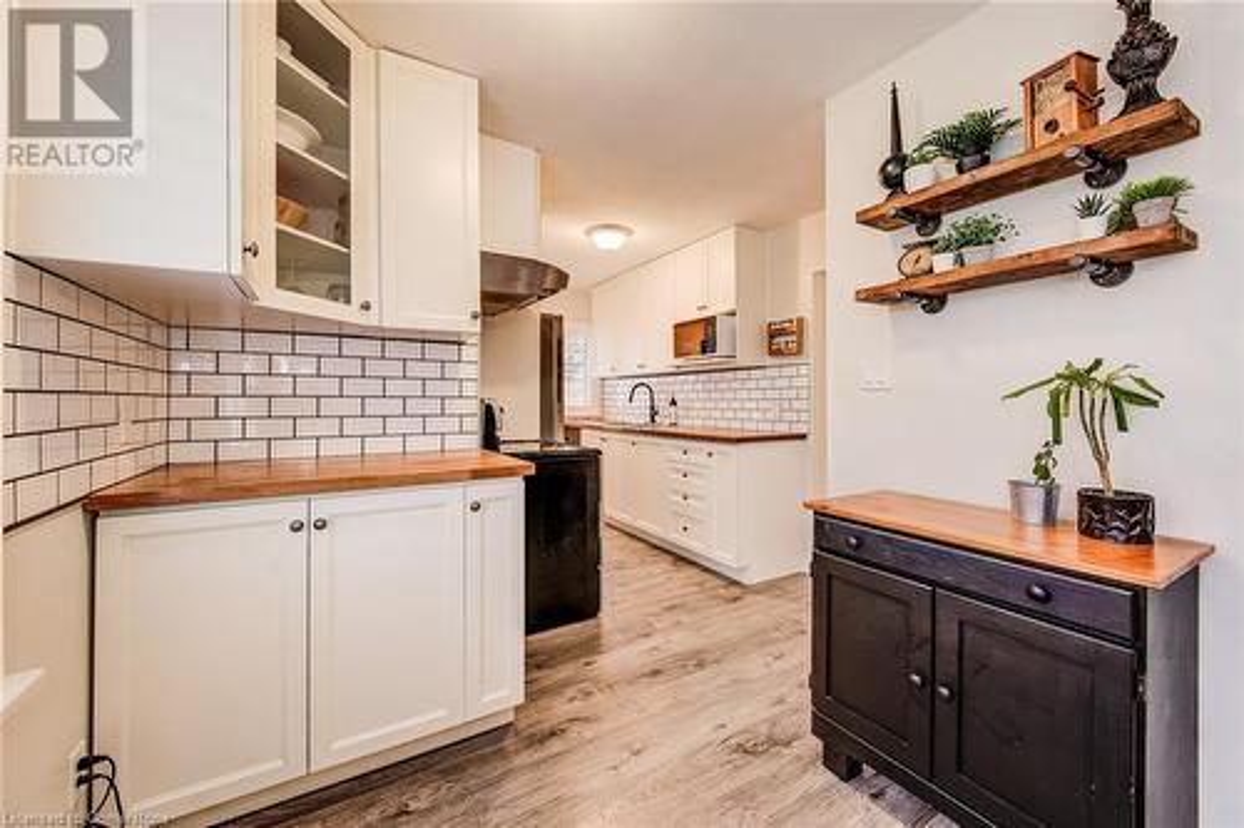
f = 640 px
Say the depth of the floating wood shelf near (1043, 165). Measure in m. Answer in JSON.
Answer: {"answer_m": 1.487}
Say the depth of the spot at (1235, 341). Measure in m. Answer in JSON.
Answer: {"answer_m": 1.293}
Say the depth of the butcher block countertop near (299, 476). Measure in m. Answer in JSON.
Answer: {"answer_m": 1.553}
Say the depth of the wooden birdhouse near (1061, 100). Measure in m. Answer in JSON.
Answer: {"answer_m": 1.474}
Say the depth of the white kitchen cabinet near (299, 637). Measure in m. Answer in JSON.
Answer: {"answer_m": 1.518}
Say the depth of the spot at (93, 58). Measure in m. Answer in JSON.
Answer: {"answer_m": 1.148}
